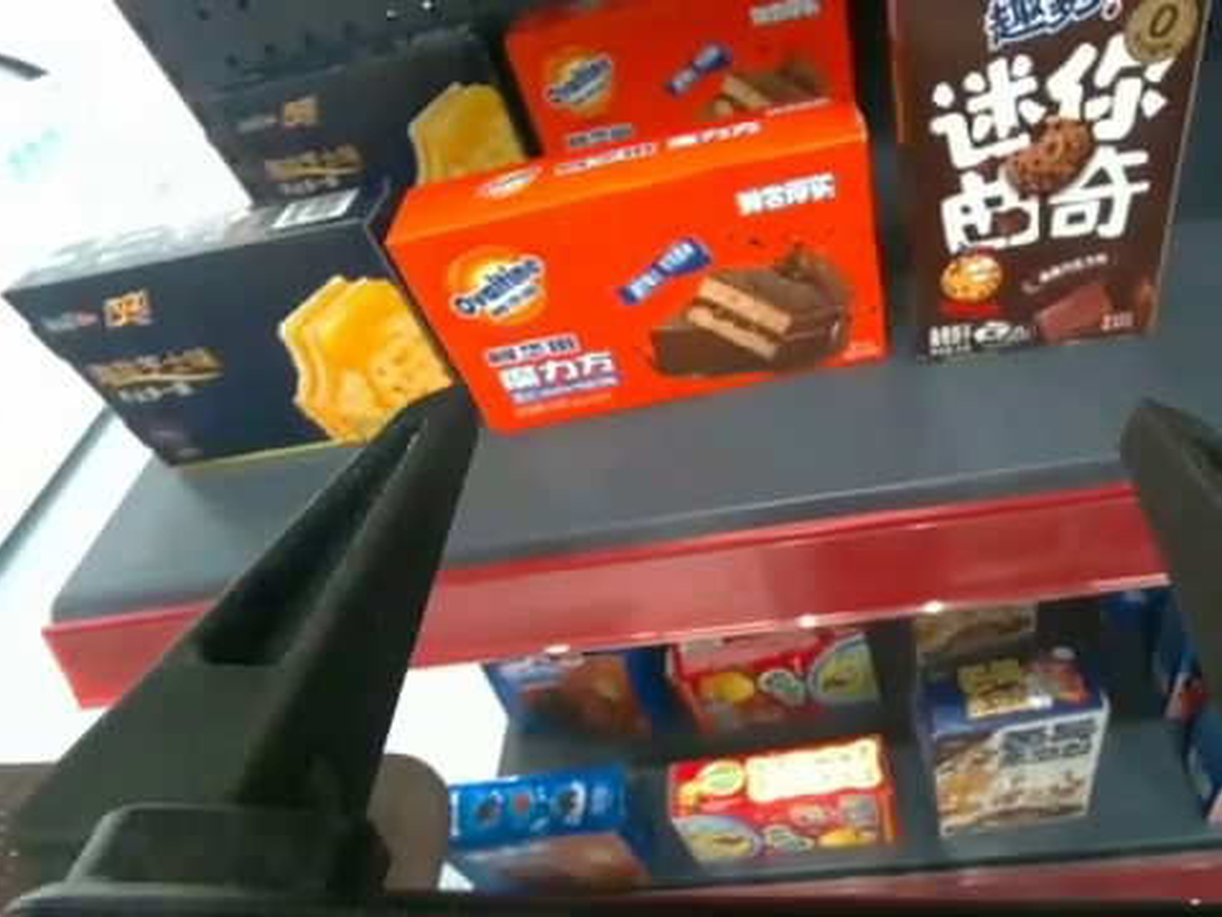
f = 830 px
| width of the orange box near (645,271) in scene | 4in |
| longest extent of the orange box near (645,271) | 7in |
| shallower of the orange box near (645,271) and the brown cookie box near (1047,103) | The brown cookie box |
